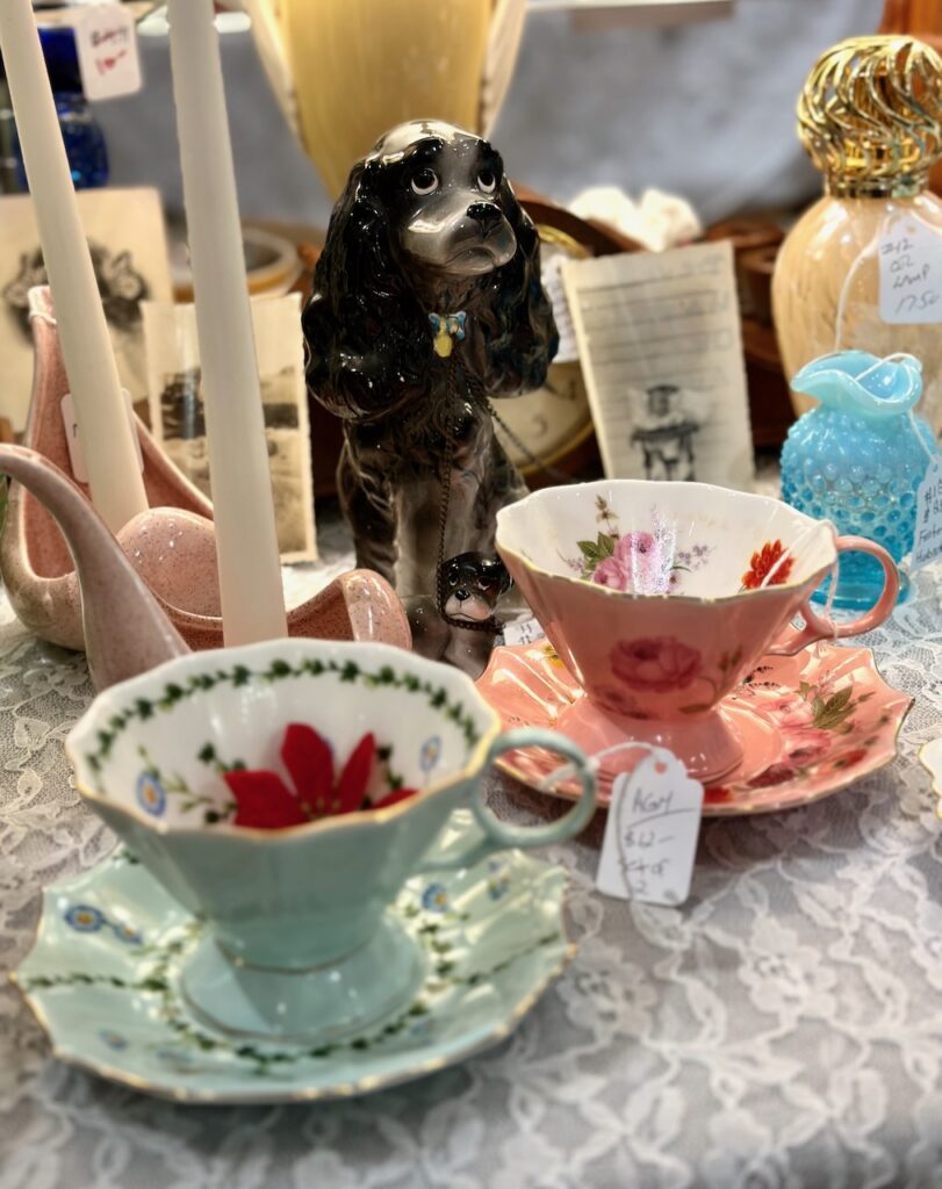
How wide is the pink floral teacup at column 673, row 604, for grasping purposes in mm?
91mm
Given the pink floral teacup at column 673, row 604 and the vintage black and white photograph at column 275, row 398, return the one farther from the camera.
the vintage black and white photograph
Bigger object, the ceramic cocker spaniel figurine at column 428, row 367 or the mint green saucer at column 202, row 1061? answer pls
the ceramic cocker spaniel figurine
